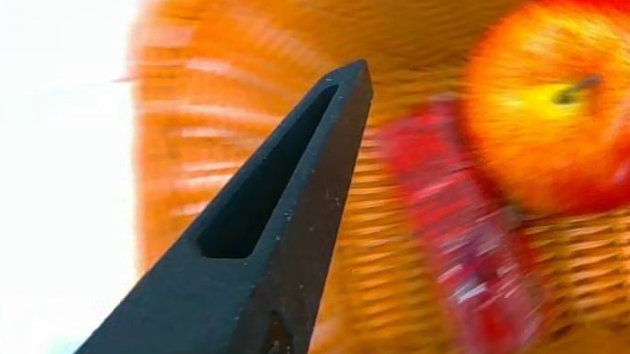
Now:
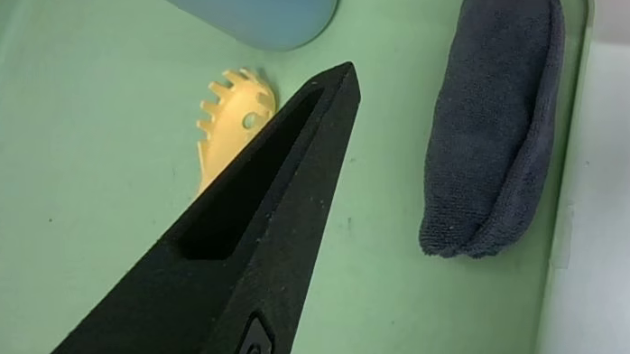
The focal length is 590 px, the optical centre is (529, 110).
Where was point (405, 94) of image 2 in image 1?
out of view
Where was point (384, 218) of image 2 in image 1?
out of view
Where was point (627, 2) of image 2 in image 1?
out of view
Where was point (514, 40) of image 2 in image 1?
out of view
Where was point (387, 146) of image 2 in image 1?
out of view
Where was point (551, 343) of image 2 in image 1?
out of view
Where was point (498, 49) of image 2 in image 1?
out of view
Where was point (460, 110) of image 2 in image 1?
out of view
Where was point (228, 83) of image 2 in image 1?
out of view
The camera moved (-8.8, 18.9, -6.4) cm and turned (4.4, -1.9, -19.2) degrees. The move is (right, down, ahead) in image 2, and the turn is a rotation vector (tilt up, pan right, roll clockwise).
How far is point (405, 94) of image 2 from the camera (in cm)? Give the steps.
In image 1: out of view, so can't triangulate
Depth ≈ 31.6 cm
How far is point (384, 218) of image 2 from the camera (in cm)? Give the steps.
In image 1: out of view, so can't triangulate
Depth ≈ 29.6 cm
